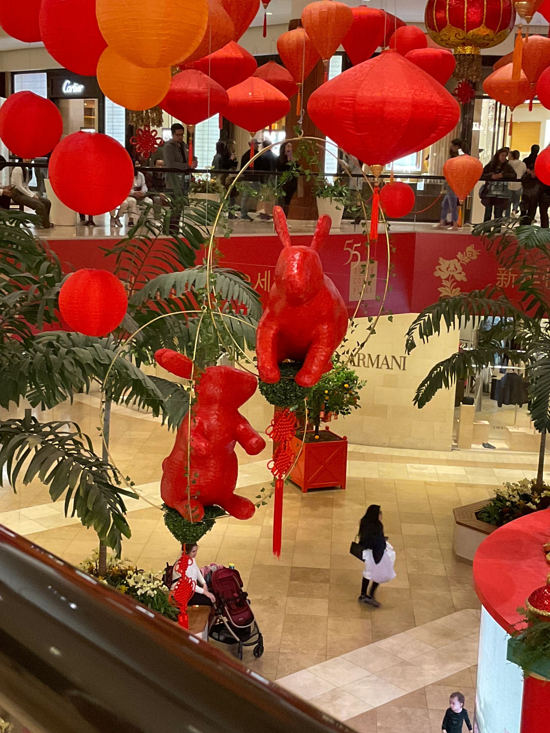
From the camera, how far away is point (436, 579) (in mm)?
8961

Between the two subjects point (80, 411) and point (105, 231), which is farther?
point (80, 411)

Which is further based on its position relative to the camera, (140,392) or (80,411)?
(80,411)

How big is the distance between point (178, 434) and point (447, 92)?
1.63 meters

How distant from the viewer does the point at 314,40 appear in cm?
424

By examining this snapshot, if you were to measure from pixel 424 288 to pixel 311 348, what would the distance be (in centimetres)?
825

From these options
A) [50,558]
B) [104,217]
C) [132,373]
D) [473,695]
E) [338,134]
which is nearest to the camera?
[50,558]

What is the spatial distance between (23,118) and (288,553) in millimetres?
7038

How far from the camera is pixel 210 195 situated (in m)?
4.92

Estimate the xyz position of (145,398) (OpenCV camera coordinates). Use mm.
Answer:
(-618, 152, 4035)

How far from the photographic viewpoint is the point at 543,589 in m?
4.16

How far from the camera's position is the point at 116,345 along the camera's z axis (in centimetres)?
483

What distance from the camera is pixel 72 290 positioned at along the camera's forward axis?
123 inches

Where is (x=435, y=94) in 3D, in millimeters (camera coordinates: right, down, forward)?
(576, -973, 3018)

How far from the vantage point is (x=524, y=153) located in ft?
64.7

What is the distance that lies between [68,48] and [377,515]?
623 cm

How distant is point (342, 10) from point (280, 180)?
1296 millimetres

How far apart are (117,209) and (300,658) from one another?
463 centimetres

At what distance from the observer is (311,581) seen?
29.0ft

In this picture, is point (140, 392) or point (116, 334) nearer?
point (140, 392)

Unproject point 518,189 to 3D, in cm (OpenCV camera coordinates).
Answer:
(305, -221, 1055)

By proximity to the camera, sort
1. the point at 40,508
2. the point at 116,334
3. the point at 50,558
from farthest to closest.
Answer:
the point at 40,508 → the point at 116,334 → the point at 50,558

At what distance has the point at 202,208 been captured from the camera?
17.0 feet
